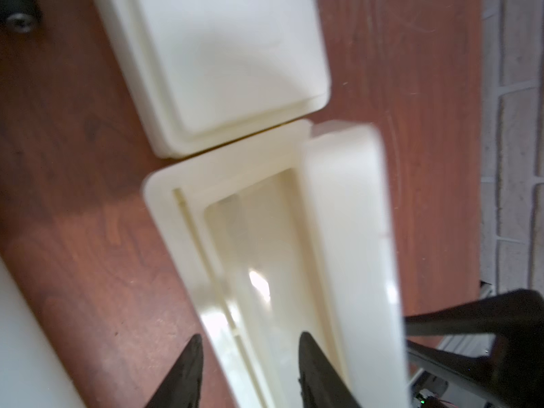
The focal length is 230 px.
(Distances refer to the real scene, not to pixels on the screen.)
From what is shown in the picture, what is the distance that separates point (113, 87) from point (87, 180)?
56 millimetres

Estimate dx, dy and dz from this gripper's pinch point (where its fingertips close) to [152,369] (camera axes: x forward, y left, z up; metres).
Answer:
(0.068, 0.082, -0.063)

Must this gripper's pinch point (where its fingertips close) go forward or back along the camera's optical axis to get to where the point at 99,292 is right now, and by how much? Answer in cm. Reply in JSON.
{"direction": "forward", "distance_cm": 4.6}

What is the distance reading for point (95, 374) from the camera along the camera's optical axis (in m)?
0.143

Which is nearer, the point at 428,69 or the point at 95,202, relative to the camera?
the point at 95,202

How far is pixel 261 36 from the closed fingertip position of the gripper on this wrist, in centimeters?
12.0

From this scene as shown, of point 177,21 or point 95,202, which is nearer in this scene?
point 177,21

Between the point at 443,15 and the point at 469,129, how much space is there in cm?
16.4

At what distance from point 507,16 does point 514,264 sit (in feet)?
1.300

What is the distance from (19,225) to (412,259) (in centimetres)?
41.5

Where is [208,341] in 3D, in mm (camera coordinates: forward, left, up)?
(184, 53, -107)

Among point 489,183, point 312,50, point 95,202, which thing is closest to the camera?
point 312,50

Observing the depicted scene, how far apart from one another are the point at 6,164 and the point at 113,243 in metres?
0.066

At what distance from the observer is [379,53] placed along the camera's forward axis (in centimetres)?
26.2

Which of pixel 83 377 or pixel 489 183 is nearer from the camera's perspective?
pixel 83 377

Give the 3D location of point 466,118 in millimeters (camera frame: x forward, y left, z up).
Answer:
(381, -298, 123)

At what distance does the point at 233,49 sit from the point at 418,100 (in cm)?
30.5

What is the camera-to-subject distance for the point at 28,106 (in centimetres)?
11.5

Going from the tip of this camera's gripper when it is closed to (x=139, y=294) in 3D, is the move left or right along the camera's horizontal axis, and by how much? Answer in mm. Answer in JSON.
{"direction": "left", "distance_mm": 86}

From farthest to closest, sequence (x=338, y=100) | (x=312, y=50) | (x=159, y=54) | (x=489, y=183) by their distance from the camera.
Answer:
(x=489, y=183) > (x=338, y=100) > (x=312, y=50) > (x=159, y=54)

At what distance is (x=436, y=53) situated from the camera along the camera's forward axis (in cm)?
32.0

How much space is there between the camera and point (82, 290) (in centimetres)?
13.5

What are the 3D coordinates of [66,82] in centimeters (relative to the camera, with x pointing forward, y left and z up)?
(12.3, 11.8, 6.6)

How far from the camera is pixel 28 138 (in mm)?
116

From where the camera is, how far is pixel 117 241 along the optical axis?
14.3 centimetres

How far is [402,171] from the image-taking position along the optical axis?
12.13 inches

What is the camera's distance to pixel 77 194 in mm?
130
